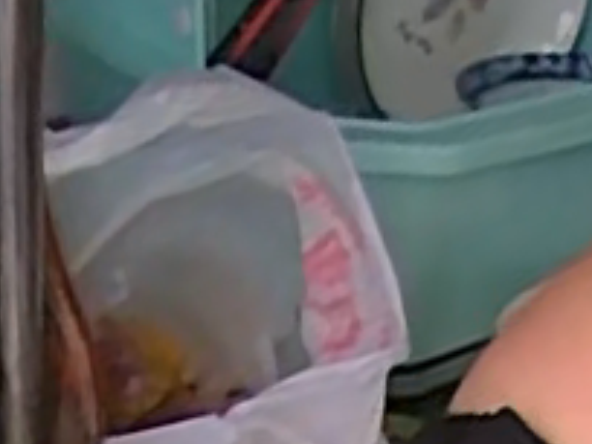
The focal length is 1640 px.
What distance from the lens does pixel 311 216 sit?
736 mm

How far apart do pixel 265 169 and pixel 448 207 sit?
0.358 ft

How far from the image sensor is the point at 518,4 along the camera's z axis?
1168 mm

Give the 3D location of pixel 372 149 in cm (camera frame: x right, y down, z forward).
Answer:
(3.6, -3.4, 76.7)

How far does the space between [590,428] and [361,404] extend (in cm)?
31.2

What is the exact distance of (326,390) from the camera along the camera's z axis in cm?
68.2

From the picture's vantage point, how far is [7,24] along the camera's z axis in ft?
1.710

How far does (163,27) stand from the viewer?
3.726ft

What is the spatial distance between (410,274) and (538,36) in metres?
0.429

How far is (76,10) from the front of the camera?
1.066 meters

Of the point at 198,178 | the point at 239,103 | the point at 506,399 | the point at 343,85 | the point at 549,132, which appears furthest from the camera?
the point at 343,85

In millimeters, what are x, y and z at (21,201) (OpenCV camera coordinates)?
(-89, -7, 546)

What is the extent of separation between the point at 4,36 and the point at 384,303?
0.840ft

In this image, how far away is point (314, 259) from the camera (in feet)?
2.422

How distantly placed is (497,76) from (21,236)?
627mm

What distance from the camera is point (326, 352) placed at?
0.737 metres

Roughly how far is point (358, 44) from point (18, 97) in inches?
23.21

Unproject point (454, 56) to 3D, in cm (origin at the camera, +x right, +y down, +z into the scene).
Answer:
(11.1, -11.6, 114.6)

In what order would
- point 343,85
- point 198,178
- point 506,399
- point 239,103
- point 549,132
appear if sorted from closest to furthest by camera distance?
point 506,399 < point 239,103 < point 198,178 < point 549,132 < point 343,85

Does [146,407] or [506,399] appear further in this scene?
[146,407]

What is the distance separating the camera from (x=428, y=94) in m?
1.163

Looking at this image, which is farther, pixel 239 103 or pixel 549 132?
pixel 549 132

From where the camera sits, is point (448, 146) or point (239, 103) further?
point (448, 146)
